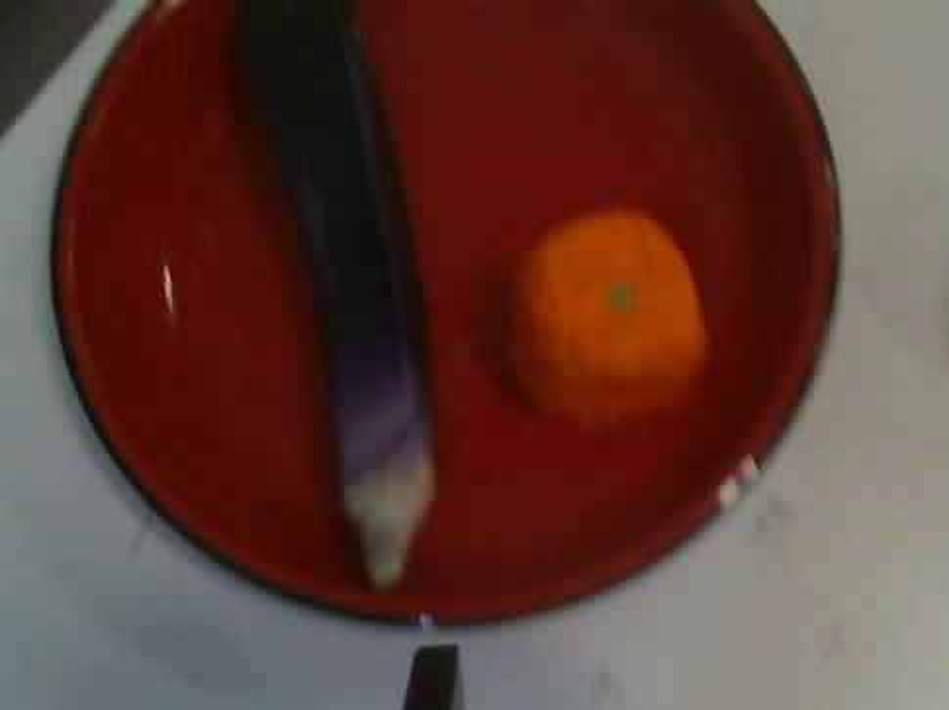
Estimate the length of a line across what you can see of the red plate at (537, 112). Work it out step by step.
True size ~ 23.4 cm
Opposite edges: (59, 310), (828, 310)
Apparent size = 828 - 59 = 769 px
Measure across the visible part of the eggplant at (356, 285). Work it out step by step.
True size ~ 3.2 cm
Opposite edges: (318, 294), (417, 272)
Apparent size = sqrt((417 - 318)**2 + (294 - 272)**2) = 101 px
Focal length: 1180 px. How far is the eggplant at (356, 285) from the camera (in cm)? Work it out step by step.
Distance from the camera = focal length * true size / apparent size = 1180 * 3.2 / 101 = 37.4 cm
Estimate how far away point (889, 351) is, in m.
0.391
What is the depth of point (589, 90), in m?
0.407
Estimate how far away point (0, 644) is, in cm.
38.1
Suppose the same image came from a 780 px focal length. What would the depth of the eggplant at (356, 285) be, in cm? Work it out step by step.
Distance from the camera = focal length * true size / apparent size = 780 * 3.2 / 101 = 24.7 cm
